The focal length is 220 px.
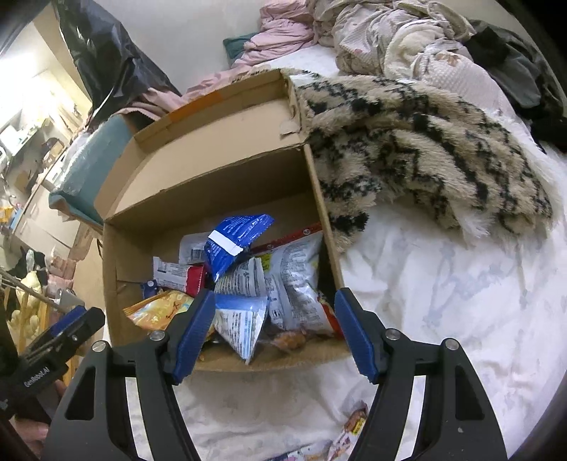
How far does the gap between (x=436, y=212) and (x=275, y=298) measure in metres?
0.21

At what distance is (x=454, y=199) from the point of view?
173mm

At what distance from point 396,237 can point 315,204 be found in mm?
109

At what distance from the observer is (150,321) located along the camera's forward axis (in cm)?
19.8

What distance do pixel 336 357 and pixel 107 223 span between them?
0.31 m

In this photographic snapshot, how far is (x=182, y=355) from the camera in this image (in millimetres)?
68

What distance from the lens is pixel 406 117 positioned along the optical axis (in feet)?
0.61

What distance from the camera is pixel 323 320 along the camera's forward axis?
179 millimetres

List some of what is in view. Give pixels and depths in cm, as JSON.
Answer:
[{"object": "blue bag", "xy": [235, 237], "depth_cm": 18.8}, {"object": "open cardboard box", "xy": [220, 184], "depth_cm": 22.0}, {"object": "yellow bag", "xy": [159, 308], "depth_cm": 21.7}]

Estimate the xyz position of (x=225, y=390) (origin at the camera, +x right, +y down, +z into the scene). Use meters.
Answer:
(-0.062, 0.194, 0.218)

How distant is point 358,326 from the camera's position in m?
0.08

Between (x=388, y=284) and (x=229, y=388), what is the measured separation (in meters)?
0.23

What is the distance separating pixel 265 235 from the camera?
278 mm

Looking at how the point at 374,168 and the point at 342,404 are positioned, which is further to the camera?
the point at 374,168

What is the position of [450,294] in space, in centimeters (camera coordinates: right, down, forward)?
(19.3, 6.5, 17.5)

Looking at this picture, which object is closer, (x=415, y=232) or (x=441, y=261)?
(x=441, y=261)

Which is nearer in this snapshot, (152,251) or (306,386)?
(306,386)

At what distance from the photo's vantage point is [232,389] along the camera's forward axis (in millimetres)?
218
